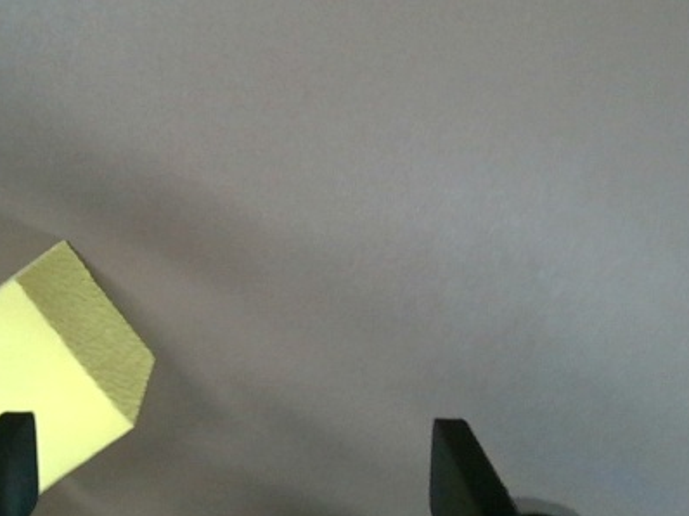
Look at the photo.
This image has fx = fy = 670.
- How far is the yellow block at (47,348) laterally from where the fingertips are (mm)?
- Lining my fingers up with the yellow block at (47,348) takes a sideways move of 60 mm to the left.
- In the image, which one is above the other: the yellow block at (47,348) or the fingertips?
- The yellow block at (47,348) appears above the fingertips in the image.
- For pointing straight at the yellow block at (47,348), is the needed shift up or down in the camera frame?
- In the camera picture, the jaws need to travel toward the yellow block at (47,348) by going up.
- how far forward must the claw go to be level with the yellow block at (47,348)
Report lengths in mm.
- The axial distance from the jaws to the yellow block at (47,348) is 43 mm.
